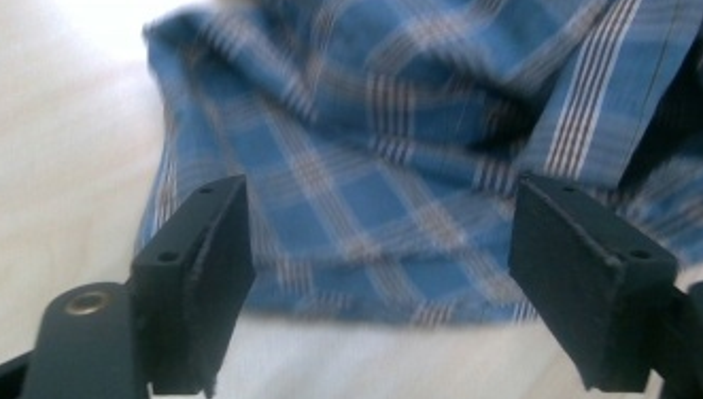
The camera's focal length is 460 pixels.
Input: Could you estimate how far point [697, 397] is from the camera? Roughly is fine.
Output: 6 cm
Input: Could you estimate how far point [132, 88] is from the camera? Roughly is fine.
Output: 22 cm
Input: Could you estimate how far point [340, 143] is from the camera? Roughly is fine.
Output: 21 cm
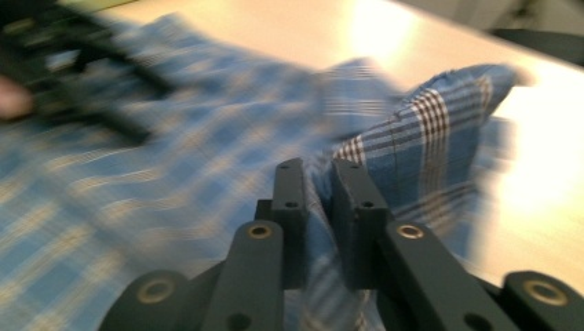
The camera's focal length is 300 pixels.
Input: Could you estimate how far point [427, 28] is from the camera? Roughly is fine.
Output: 43 cm
Input: Could you estimate how far point [508, 236] is from the camera? Roughly is fine.
Output: 21 cm
Input: Could you estimate how far point [214, 200] is from the camera? Roughly is fine.
Output: 21 cm
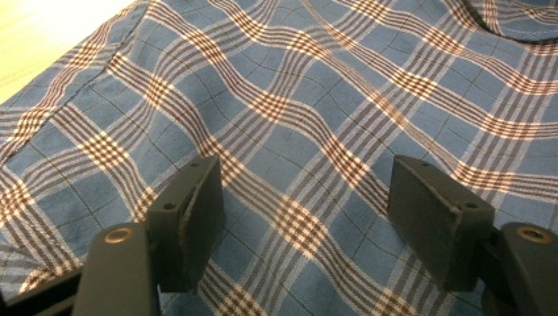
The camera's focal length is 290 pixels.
Input: Could you estimate how far point [307, 187] is from the camera? Roughly is fine.
Output: 10 cm
Input: Could you estimate how far point [45, 90] is from the camera? Roughly is fine.
Output: 15 cm
Input: Could you estimate how far point [277, 67] is from the camera? Roughly is fine.
Output: 15 cm
